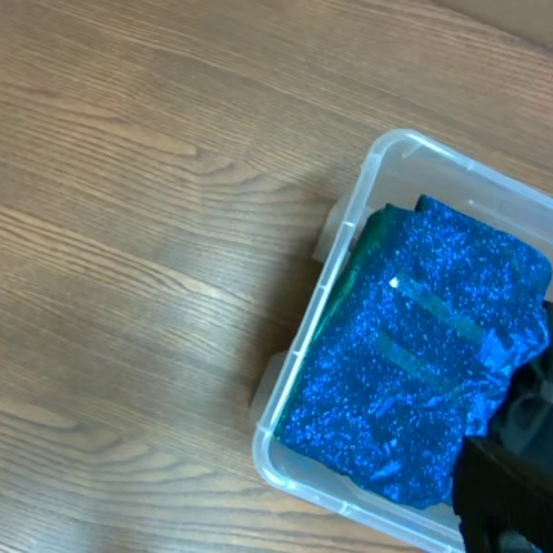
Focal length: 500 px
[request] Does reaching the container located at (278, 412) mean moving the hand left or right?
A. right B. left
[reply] A. right
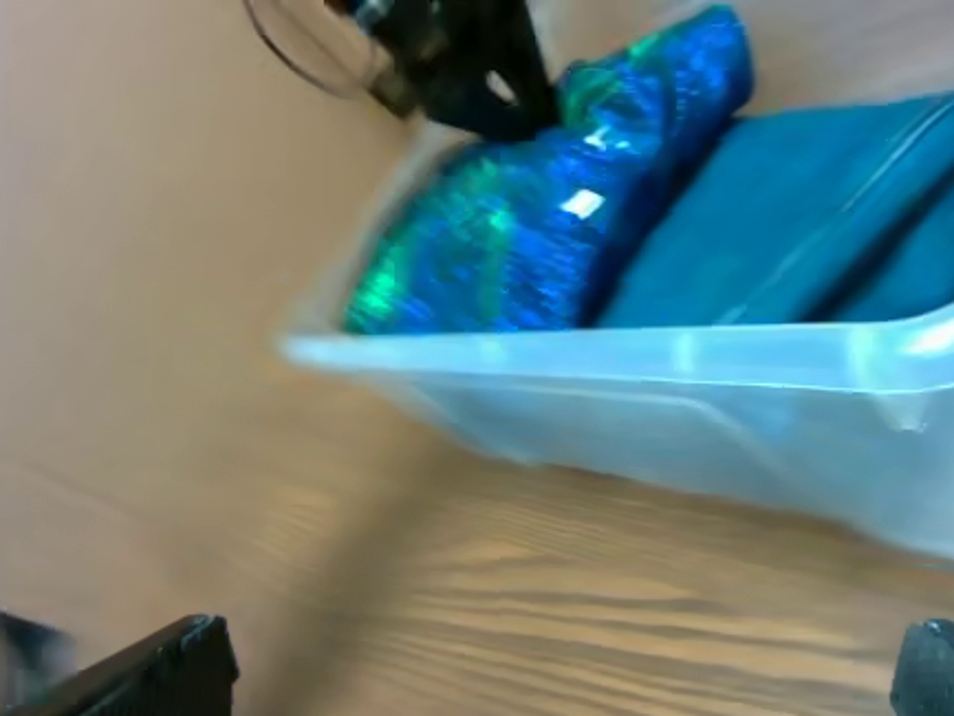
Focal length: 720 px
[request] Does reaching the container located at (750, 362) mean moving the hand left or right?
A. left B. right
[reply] B. right
